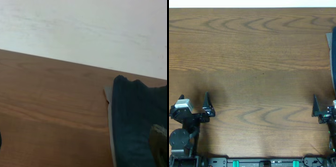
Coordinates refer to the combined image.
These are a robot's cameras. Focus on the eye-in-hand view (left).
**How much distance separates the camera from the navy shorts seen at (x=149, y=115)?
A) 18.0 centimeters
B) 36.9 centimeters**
B

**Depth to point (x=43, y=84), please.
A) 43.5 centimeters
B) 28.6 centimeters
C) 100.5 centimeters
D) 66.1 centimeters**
A

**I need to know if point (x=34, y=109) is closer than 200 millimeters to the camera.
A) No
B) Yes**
A

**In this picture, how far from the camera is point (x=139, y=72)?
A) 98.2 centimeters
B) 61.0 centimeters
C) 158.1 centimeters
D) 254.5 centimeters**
B

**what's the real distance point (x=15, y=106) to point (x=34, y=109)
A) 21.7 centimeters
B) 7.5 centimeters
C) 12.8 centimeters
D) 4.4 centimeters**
D

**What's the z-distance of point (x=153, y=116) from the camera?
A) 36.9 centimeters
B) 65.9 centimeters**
A

